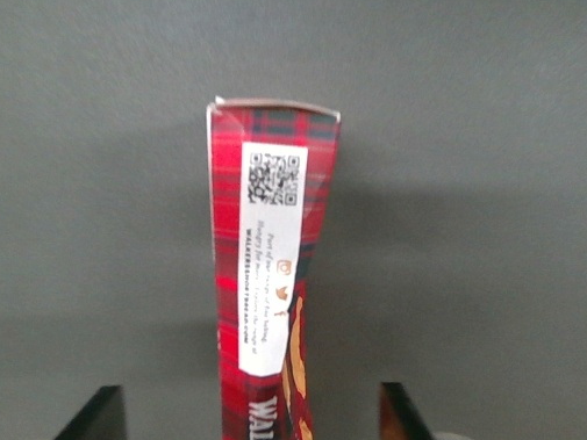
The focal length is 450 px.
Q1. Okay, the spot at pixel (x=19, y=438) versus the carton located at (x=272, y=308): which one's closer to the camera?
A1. the carton located at (x=272, y=308)

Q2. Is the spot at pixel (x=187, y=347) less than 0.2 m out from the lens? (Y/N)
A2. N

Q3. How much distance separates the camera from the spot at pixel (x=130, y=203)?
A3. 0.237 m

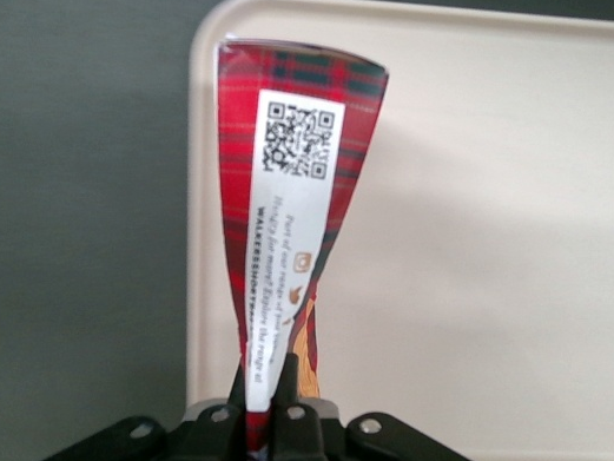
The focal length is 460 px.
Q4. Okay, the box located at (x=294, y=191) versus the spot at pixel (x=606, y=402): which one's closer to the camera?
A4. the box located at (x=294, y=191)

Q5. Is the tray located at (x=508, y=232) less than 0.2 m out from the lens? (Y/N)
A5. N

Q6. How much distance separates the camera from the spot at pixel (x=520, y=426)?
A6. 0.283 m

